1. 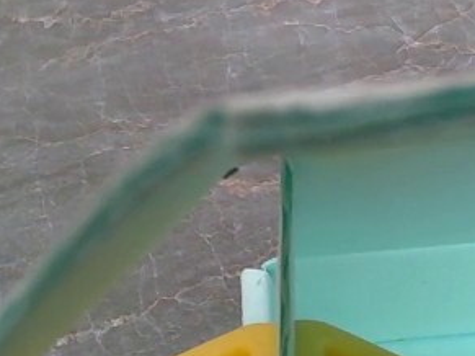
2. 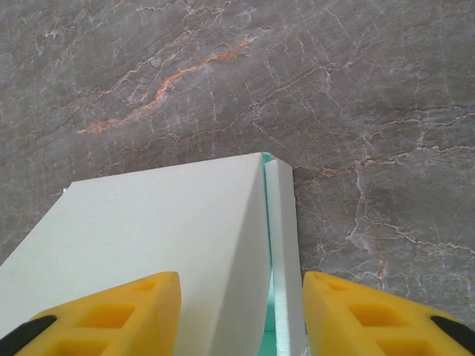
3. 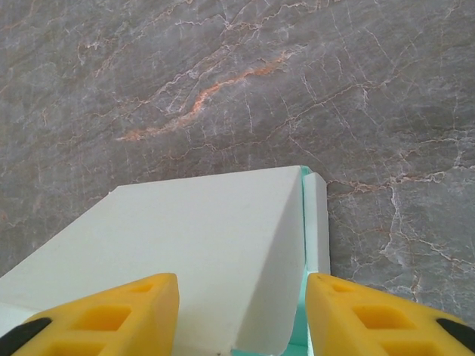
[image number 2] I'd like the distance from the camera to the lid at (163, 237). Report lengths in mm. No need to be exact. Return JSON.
{"value_mm": 126}

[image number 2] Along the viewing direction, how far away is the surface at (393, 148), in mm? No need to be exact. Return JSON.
{"value_mm": 158}

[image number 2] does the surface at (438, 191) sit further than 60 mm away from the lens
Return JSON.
{"value": true}

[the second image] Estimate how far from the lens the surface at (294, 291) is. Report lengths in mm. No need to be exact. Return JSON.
{"value_mm": 146}

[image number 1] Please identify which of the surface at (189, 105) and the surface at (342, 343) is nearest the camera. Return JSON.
{"value": "surface at (342, 343)"}

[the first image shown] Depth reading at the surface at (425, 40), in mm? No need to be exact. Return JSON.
{"value_mm": 275}

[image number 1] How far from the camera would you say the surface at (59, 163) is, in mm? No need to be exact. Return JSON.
{"value_mm": 239}

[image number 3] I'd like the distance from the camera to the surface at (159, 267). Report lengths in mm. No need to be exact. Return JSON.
{"value_mm": 141}

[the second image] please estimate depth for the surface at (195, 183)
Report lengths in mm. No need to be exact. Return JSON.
{"value_mm": 147}

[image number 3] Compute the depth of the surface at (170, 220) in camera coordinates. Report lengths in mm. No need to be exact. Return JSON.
{"value_mm": 174}

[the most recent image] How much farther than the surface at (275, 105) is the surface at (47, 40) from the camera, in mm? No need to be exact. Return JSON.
{"value_mm": 154}

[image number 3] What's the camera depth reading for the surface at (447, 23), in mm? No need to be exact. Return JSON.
{"value_mm": 165}

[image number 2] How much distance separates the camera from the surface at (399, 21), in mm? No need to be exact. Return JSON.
{"value_mm": 163}

